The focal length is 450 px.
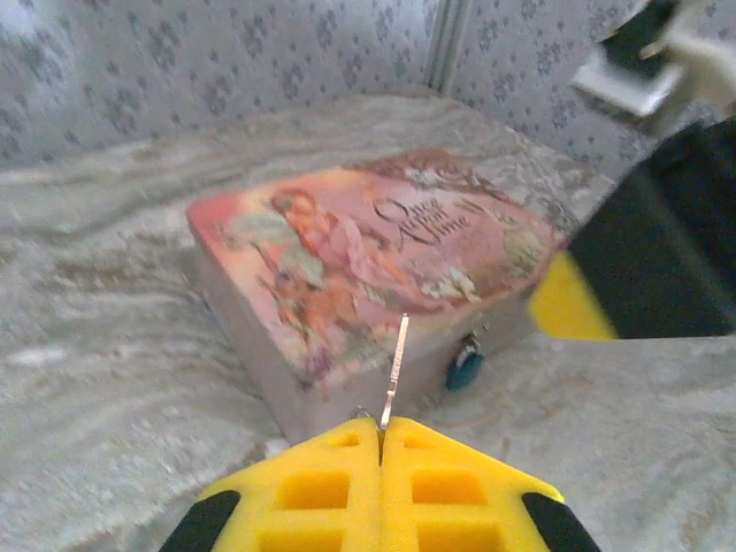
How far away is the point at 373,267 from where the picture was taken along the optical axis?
293mm

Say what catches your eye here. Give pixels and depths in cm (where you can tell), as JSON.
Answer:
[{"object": "pink box", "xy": [368, 254], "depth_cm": 30.2}, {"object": "key", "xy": [393, 370]}]

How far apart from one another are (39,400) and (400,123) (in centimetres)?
55.1

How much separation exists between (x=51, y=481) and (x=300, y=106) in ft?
1.818

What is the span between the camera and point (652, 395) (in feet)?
1.173

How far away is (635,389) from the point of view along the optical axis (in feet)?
1.177

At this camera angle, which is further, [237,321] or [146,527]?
[237,321]

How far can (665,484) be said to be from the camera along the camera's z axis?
0.990 feet

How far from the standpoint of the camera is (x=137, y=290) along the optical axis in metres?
0.360

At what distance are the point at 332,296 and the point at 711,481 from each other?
0.957 ft

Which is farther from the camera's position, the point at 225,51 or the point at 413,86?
the point at 413,86

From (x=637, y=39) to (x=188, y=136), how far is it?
507 mm

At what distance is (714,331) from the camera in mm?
131

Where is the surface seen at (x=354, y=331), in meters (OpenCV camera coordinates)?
(-0.010, 0.031, 0.251)

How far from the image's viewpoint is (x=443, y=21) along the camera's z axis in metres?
0.766

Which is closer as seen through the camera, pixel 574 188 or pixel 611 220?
pixel 611 220

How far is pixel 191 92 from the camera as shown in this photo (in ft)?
1.789

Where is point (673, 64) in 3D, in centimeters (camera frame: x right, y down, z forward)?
(11.2, -7.9, 16.7)
